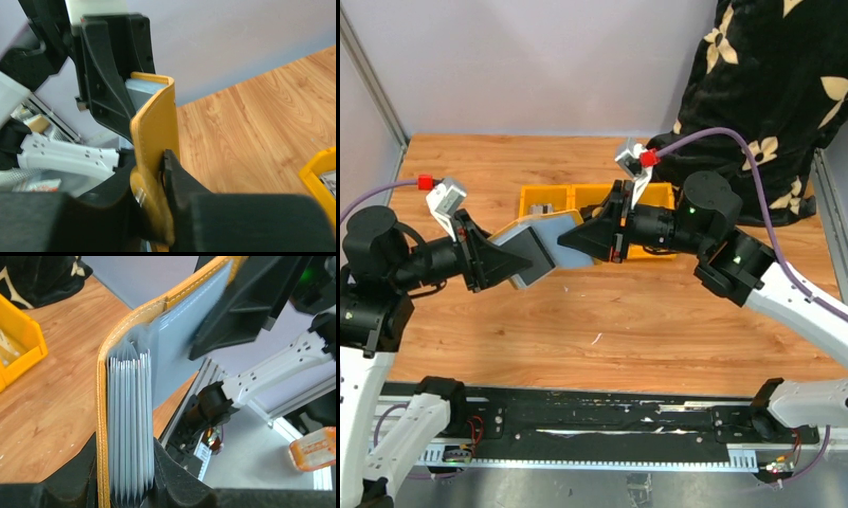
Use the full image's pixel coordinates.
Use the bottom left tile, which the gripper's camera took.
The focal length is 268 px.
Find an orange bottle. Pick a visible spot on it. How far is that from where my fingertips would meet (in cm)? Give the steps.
Where the fingertips would meet: pixel (129, 439), depth ≈ 14.9 cm
Orange bottle: pixel (324, 447), depth ≈ 75.8 cm
Ahead = object depth - fingertip depth = 75.8 - 14.9 = 60.9 cm
Right of the fingertips ≈ 55.8 cm
Down from the fingertips ≈ 10.0 cm
Total distance = √(ahead² + right² + down²) = √(60.9² + 55.8² + 10.0²) = 83.2 cm
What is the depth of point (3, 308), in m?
0.516
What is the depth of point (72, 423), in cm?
53.5
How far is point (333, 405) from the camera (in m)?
2.189
